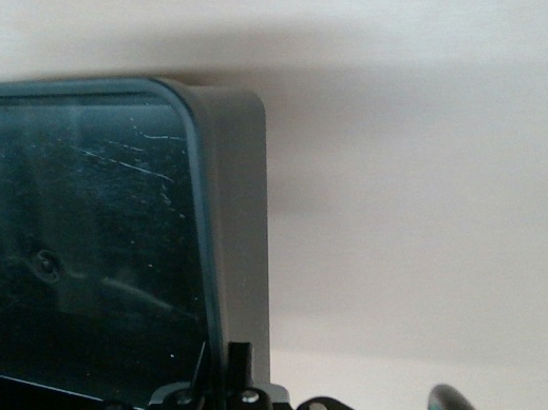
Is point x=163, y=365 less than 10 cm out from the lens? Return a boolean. False
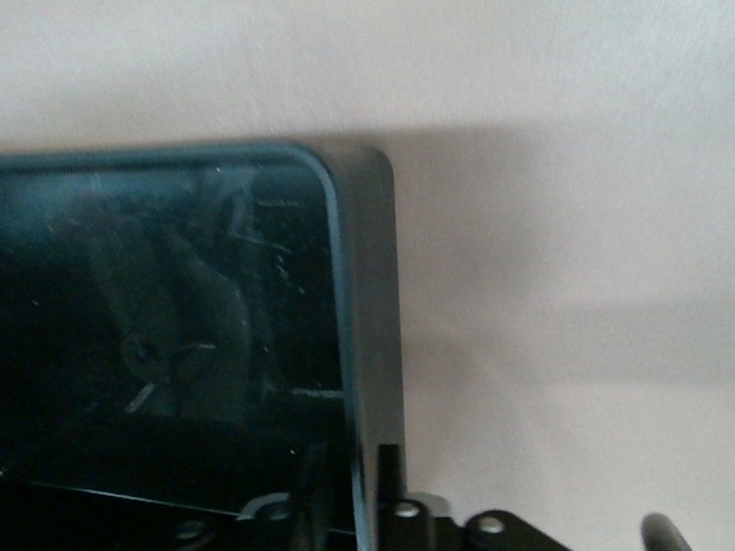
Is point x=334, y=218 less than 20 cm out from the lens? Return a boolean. True
